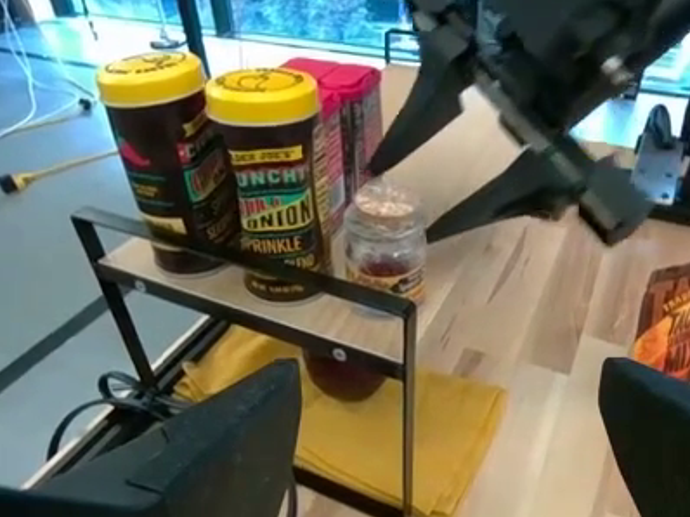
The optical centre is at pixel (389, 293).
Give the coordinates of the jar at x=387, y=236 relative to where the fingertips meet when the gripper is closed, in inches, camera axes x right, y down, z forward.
-0.5, -1.8, 5.8
